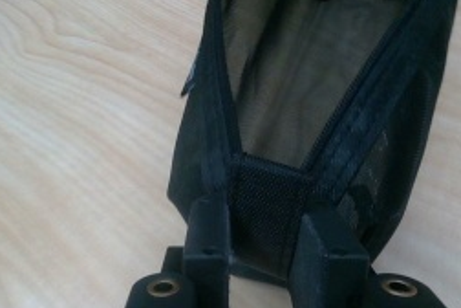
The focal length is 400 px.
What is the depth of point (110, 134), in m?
0.215
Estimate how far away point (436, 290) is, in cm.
14.5
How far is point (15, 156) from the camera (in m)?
0.220
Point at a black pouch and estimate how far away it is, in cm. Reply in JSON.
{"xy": [346, 132], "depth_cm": 9.4}
